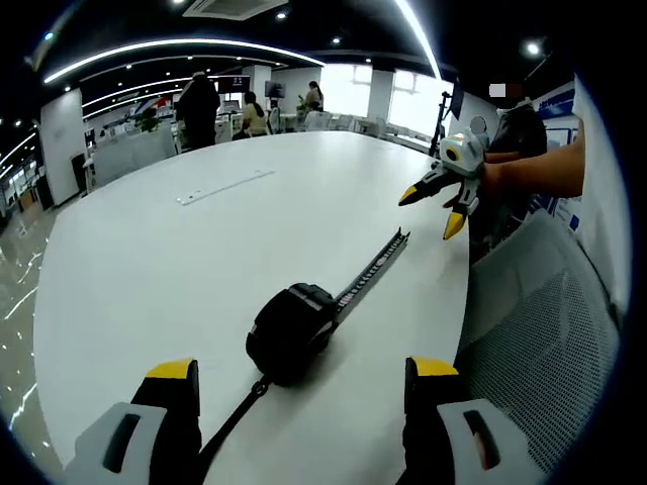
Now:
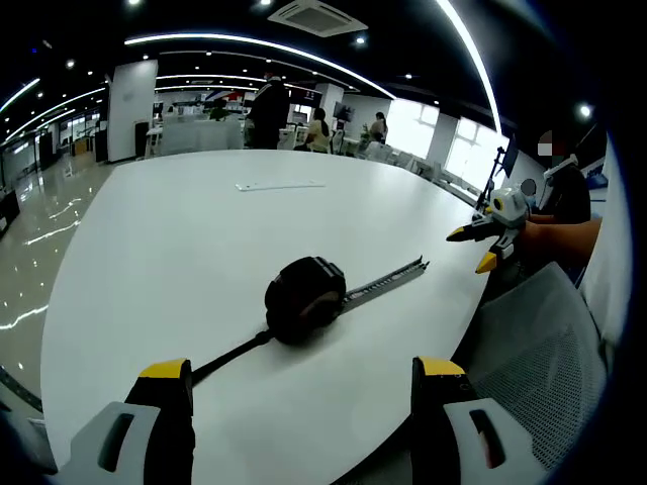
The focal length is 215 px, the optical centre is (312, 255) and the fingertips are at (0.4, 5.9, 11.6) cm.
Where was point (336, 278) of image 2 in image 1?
[325, 308]
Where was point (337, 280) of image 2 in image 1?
[327, 309]
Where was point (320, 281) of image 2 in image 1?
[308, 317]
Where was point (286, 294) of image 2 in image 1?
[272, 343]
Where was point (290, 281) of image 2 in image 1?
[271, 327]
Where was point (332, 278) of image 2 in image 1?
[320, 310]
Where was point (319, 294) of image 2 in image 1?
[313, 334]
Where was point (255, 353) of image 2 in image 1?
[257, 407]
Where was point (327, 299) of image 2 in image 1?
[321, 332]
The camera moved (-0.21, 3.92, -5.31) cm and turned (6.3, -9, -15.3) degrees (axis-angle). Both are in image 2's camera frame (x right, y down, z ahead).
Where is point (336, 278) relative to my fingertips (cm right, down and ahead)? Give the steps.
In image 1: (325, 308)
Lens distortion: small
Without the rotation = (325, 308) rotated by (-6.3, 9, 15.3) degrees = (342, 341)
Disparity in y = 341 - 278 = 63 px
Pixels from centre = 341 - 255 = 86 px
Depth = (focal length × move down - pixels from centre × move ahead) / disparity = (215 × 3.92 - 86 × (-5.31)) / 63 = (842.8 - (-456.66)) / 63 = 1299.46 / 63 = 20.6 cm
Right of the camera = (x - centre x) × depth / focal length = (336 - 312) × 20.6 / 215 = 2.3 cm
Down from the camera = (y - centre y) × depth / focal length = (278 - 255) × 20.6 / 215 = 2.2 cm
From the fingertips = (right, down, depth) - fingertips = (2.3, 2.2, 20.6) - (0.4, 5.9, 11.6) = (1.9, -3.7, 9.0) cm
Between the fingers? no
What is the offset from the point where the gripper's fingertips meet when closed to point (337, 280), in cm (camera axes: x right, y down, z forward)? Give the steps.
In image 1: (327, 309)
Lens distortion: small
Without the rotation = (327, 309) rotated by (-6.3, 9, 15.3) degrees = (343, 343)
Disparity in y = 343 - 280 = 63 px
Pixels from centre = 343 - 255 = 88 px
Depth = (focal length × move down - pixels from centre × move ahead) / disparity = (215 × 3.92 - 88 × (-5.31)) / 63 = (842.8 - (-467.28)) / 63 = 1310.08 / 63 = 20.8 cm
Right of the camera = (x - centre x) × depth / focal length = (337 - 312) × 20.8 / 215 = 2.4 cm
Down from the camera = (y - centre y) × depth / focal length = (280 - 255) × 20.8 / 215 = 2.4 cm
From the fingertips = (right, down, depth) - fingertips = (2.4, 2.4, 20.8) - (0.4, 5.9, 11.6) = (2.0, -3.5, 9.2) cm
Between the fingers? no
